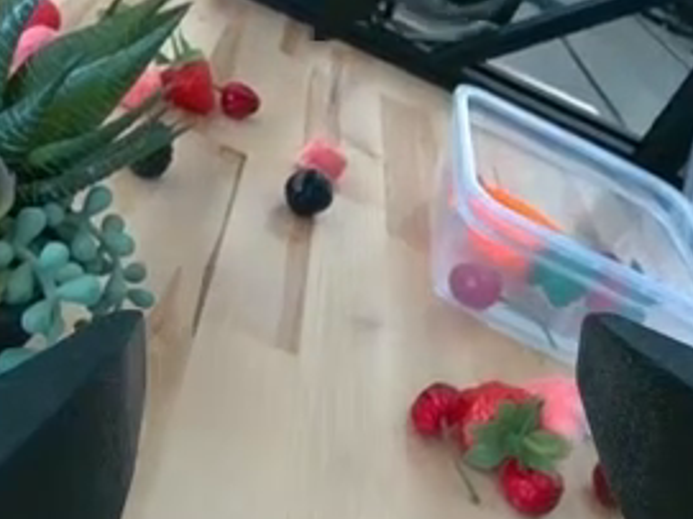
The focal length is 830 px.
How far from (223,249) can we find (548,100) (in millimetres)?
477

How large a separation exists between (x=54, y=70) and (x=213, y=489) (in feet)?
0.459

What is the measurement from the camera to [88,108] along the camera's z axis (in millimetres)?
210

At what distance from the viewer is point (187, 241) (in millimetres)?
362

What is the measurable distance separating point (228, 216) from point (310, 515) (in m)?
0.160

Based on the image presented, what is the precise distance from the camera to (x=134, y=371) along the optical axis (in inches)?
3.84

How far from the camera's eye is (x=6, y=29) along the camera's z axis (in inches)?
7.90

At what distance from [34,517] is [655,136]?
2.218 feet

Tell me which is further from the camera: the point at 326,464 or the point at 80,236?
the point at 326,464

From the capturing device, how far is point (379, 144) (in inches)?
21.12

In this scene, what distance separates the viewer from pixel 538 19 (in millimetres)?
701

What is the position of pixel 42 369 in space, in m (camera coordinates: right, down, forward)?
(-0.032, 0.011, 0.085)

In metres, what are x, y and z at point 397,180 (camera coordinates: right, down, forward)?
(0.030, -0.049, 0.507)

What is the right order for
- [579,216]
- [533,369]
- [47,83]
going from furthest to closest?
[579,216] > [533,369] > [47,83]

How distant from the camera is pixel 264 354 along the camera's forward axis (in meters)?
0.329

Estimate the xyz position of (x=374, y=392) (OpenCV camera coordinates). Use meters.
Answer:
(0.011, 0.053, 0.343)

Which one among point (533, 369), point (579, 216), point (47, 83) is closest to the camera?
point (47, 83)

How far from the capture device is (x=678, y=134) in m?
0.669

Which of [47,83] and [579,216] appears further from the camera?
[579,216]

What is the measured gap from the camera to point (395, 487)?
0.307 m

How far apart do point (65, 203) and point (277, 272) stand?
16.9 cm

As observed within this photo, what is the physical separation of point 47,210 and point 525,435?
0.209 m

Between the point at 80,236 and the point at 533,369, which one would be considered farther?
the point at 533,369
